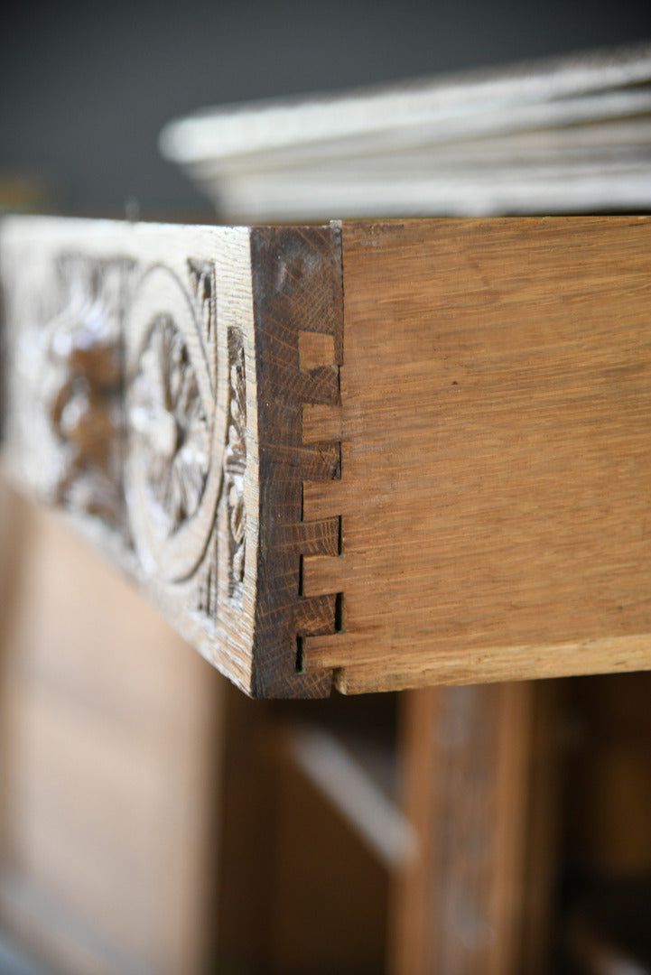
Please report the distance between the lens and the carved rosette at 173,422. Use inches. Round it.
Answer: It's about 22 in away.
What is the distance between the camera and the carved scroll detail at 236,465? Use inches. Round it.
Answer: Roughly 20 in from the viewpoint.
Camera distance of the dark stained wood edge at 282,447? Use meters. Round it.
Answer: About 0.48 m.
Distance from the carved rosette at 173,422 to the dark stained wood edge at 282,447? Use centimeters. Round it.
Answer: Roughly 10 cm in a straight line.
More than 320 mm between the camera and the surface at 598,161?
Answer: Yes.
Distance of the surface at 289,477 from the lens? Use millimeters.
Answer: The depth is 476 mm.
